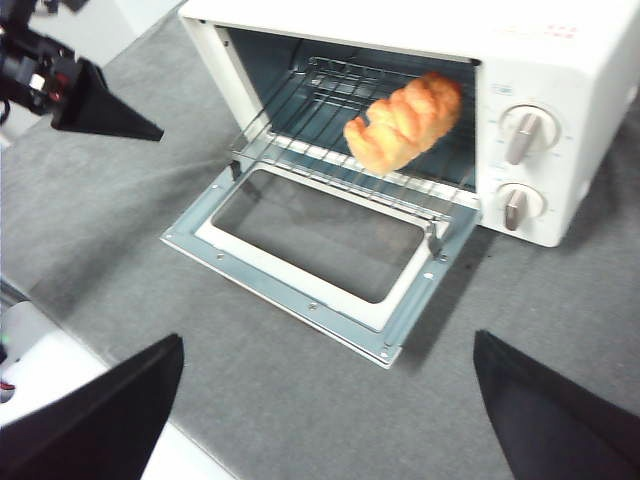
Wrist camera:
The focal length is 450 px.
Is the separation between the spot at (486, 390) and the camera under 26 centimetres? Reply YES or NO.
YES
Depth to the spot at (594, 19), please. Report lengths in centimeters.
26.0
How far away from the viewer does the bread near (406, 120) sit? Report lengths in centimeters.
37.4
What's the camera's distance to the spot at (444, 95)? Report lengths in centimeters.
37.8
